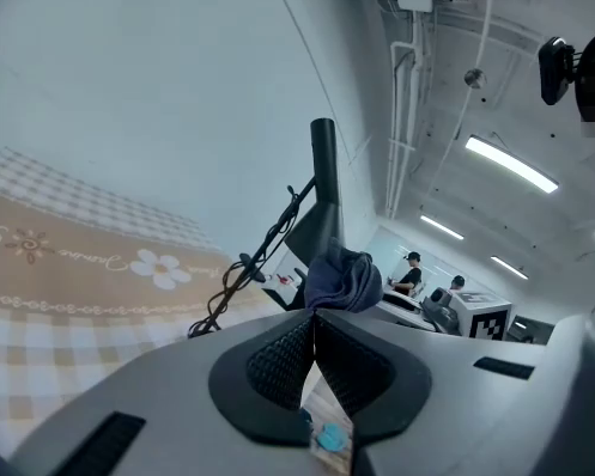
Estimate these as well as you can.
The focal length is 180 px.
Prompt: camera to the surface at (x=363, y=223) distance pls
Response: Somewhere near 4.47 metres.

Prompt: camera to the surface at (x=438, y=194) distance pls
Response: Somewhere near 3.77 metres.

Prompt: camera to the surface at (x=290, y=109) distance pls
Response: Somewhere near 1.13 metres.

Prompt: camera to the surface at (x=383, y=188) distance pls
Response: Somewhere near 4.31 metres.

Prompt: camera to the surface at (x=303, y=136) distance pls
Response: Somewhere near 1.39 metres.

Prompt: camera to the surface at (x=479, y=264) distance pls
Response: Somewhere near 3.83 metres.

